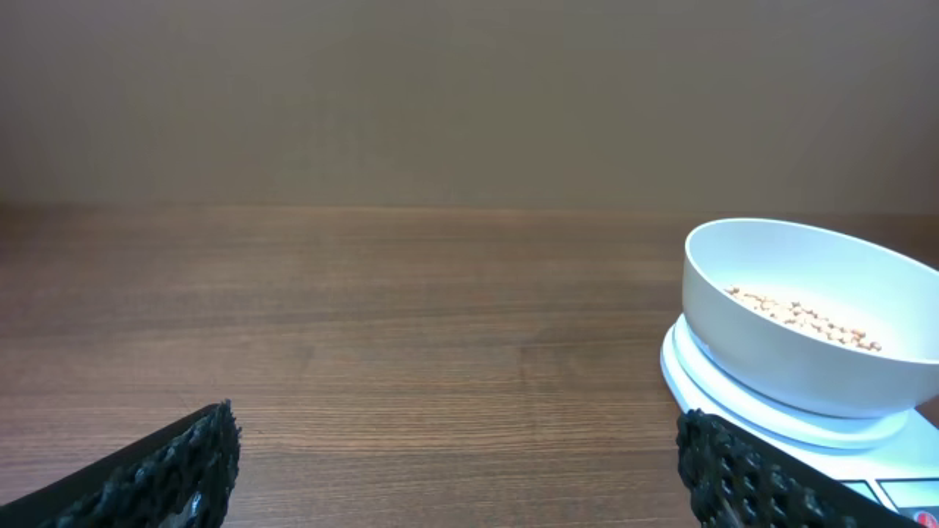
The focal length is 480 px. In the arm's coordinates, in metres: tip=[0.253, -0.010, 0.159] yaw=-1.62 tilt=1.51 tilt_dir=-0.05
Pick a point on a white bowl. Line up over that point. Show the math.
White bowl: at (869, 286)
Spot straight below the gripper: below the image
Offset right in the image: about 0.293 m
Offset up in the image: about 0.225 m
Image right, in the arm's axes = (cos(yaw), sin(yaw)) = (cos(-1.62), sin(-1.62)) = (-0.049, -0.999)
Image up, in the arm's axes = (-sin(yaw), cos(yaw)) = (0.999, -0.049)
Move = offset right * image right + offset up * image up = 0.293 * (-0.049, -0.999) + 0.225 * (0.999, -0.049) = (0.210, -0.304) m
Target = tip + move = (0.253, -0.010) + (0.210, -0.304) = (0.463, -0.314) m
Length of the move = sqrt(0.210^2 + (-0.304)^2) = 0.369 m
Already lined up (within 0.02 m)? 0.369 >= 0.02, so no
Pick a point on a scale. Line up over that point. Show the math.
Scale: at (875, 453)
Spot straight below the gripper: below the image
Offset right in the image: about 0.244 m
Offset up in the image: about 0.121 m
Image right, in the arm's axes = (cos(yaw), sin(yaw)) = (cos(-1.62), sin(-1.62)) = (-0.049, -0.999)
Image up, in the arm's axes = (-sin(yaw), cos(yaw)) = (0.999, -0.049)
Move = offset right * image right + offset up * image up = 0.244 * (-0.049, -0.999) + 0.121 * (0.999, -0.049) = (0.109, -0.250) m
Target = tip + move = (0.253, -0.010) + (0.109, -0.250) = (0.362, -0.260) m
Length of the move = sqrt(0.109^2 + (-0.250)^2) = 0.273 m
Already lined up (within 0.02 m)? 0.273 >= 0.02, so no
